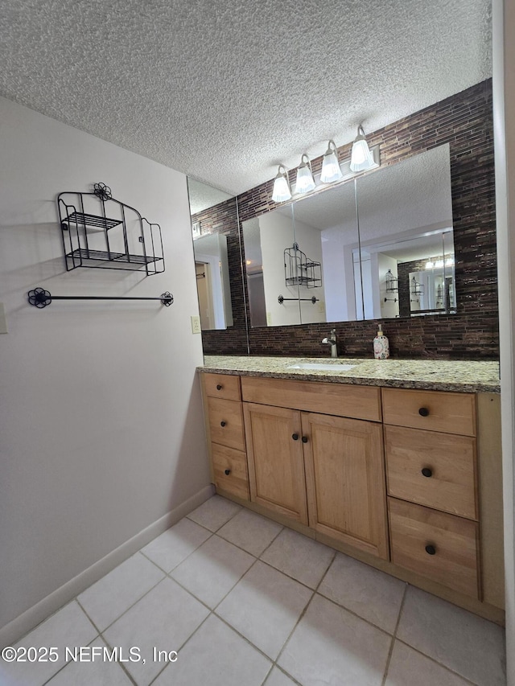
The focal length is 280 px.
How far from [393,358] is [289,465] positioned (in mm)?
844

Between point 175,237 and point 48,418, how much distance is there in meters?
1.21

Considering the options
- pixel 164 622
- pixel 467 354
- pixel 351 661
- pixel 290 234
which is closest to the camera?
pixel 351 661

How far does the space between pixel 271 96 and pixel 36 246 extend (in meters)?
1.24

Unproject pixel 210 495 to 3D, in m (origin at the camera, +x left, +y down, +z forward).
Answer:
(0.32, 1.05, 1.96)

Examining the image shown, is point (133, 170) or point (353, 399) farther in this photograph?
point (133, 170)

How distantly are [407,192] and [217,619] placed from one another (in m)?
2.23

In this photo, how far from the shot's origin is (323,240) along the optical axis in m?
1.88

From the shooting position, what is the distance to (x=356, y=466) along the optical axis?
128 centimetres

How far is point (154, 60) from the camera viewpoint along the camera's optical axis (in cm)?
108

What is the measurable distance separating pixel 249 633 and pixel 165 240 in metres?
1.93

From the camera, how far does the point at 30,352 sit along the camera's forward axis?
121cm

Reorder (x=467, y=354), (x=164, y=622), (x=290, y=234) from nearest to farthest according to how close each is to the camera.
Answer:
(x=164, y=622), (x=467, y=354), (x=290, y=234)

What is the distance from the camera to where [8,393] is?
1.15 meters

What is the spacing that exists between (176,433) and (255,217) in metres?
1.68

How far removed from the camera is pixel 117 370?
1499mm

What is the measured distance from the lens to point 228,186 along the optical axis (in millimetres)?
2154

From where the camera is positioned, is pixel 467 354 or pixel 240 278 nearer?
pixel 467 354

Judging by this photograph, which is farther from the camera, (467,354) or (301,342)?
(301,342)

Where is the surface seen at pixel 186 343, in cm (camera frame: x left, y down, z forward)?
(46, 0, 186)

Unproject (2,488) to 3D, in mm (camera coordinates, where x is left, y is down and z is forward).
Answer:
(1012, 579, 1133)

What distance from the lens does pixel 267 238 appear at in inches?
85.5

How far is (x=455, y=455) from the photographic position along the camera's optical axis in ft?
3.42
